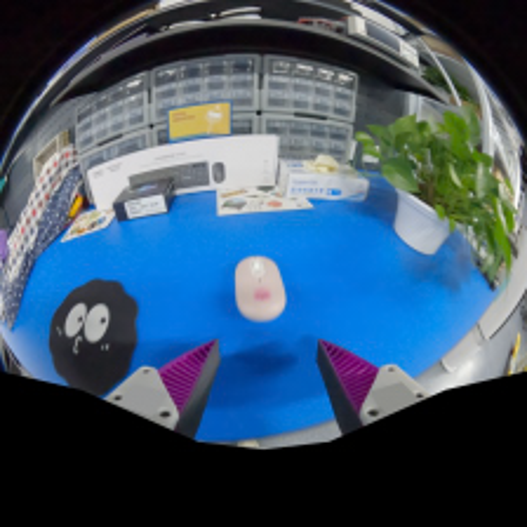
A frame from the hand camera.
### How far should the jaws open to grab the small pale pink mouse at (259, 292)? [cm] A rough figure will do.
6cm

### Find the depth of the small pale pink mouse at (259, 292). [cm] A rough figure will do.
23cm

